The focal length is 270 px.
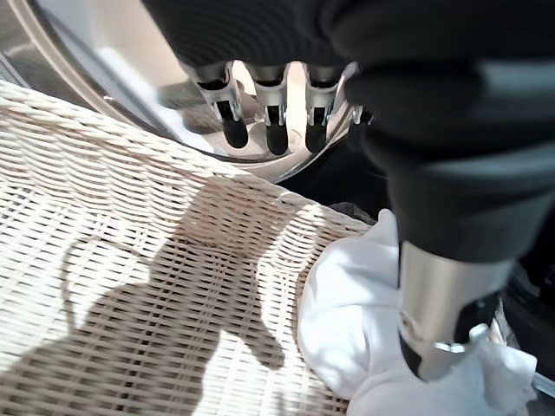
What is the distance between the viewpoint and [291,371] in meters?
0.236

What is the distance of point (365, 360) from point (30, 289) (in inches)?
10.20

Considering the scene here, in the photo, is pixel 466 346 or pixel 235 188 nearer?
pixel 466 346

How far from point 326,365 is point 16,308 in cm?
23.4

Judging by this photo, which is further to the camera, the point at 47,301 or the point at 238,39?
the point at 47,301

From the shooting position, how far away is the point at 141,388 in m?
0.199

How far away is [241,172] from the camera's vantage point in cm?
21.5

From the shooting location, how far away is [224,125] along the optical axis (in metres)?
0.167

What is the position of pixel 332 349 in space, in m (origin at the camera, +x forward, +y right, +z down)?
(0.208, 0.037, 0.096)

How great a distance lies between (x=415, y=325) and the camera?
8.1cm

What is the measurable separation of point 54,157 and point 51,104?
0.138 ft

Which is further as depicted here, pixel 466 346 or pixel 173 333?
pixel 173 333

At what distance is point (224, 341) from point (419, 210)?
21.3cm

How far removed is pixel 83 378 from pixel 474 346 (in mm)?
241

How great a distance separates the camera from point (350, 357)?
20.4 cm

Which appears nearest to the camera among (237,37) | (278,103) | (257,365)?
(237,37)

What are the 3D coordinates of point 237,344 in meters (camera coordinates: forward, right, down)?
(0.232, -0.040, 0.103)

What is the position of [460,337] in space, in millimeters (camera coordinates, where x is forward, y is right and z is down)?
(77, 50, 32)

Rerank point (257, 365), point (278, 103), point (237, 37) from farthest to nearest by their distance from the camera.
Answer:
point (257, 365) → point (278, 103) → point (237, 37)

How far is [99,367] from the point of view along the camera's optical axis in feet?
0.652

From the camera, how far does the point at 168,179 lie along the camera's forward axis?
0.220 meters

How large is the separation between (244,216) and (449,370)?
18.0 centimetres

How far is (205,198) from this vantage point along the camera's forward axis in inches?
9.02
